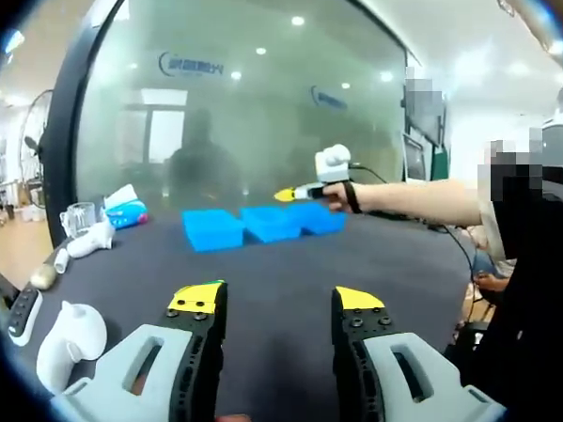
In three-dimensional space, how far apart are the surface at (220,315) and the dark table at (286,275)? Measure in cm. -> My estimate is 25.7 cm.
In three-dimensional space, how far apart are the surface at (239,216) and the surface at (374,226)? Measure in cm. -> My estimate is 49.3 cm.
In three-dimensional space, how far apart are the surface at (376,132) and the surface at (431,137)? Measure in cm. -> My estimate is 36.2 cm.
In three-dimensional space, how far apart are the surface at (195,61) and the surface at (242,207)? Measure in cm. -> My estimate is 57.3 cm.
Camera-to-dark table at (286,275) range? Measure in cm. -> 33.2 cm or so.
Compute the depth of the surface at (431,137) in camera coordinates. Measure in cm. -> The depth is 80.3 cm.
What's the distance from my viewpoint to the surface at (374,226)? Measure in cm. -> Looks like 66.4 cm.
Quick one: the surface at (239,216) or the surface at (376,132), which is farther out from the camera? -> It's the surface at (376,132).
